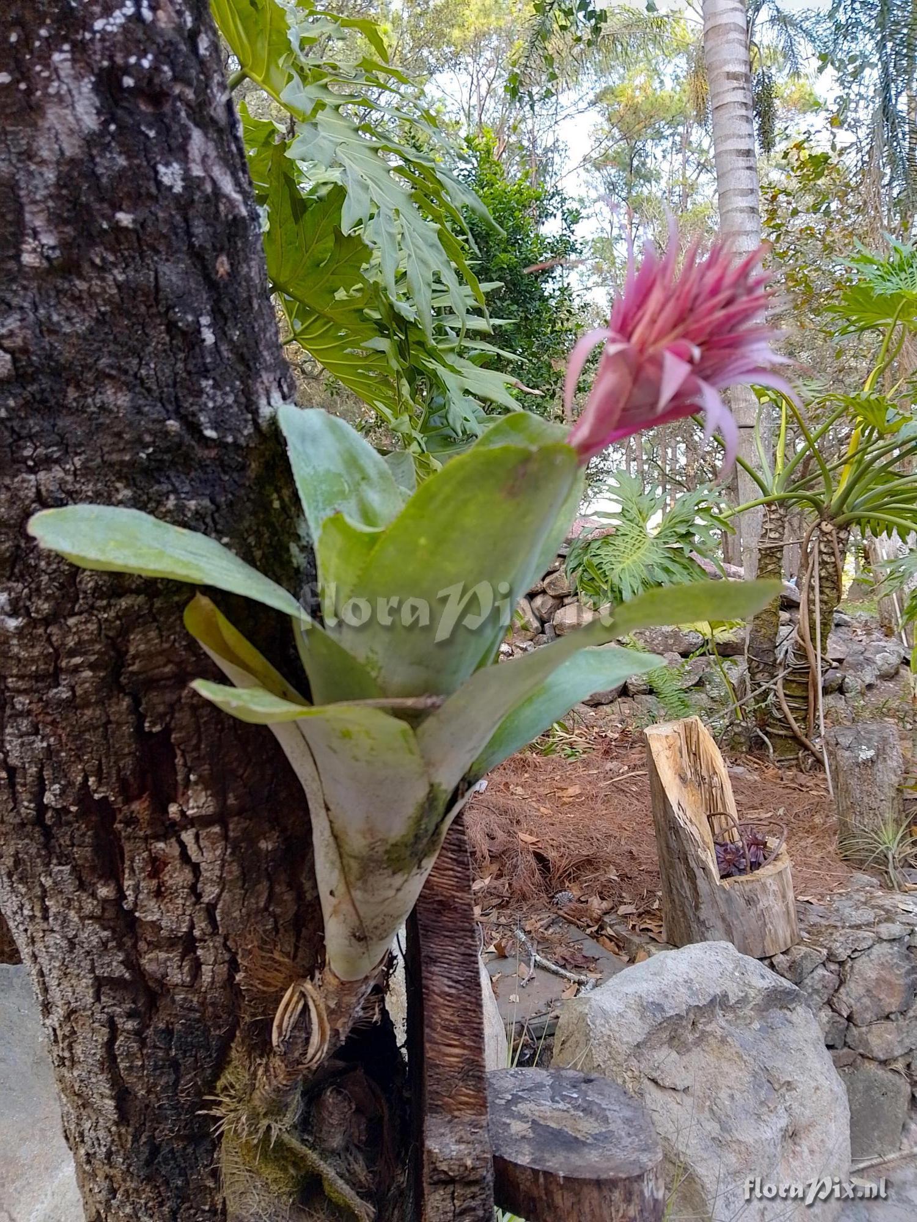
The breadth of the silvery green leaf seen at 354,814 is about 9 cm.
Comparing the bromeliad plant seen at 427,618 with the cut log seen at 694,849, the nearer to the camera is the bromeliad plant.
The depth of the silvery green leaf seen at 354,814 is 70 cm.
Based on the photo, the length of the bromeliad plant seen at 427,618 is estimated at 61 cm.
